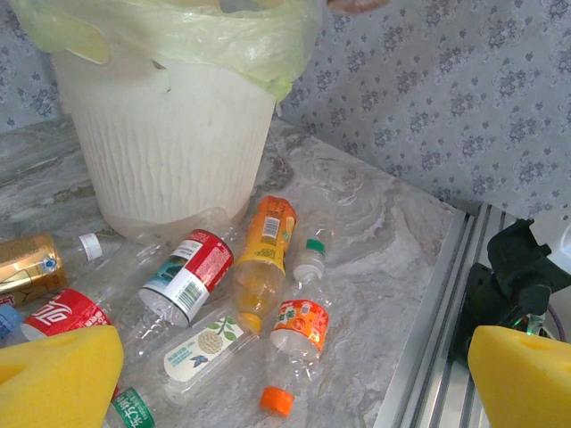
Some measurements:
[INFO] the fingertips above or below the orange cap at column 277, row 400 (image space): Above
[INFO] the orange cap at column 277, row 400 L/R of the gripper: Left
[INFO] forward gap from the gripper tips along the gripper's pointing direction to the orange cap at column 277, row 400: 15.3 cm
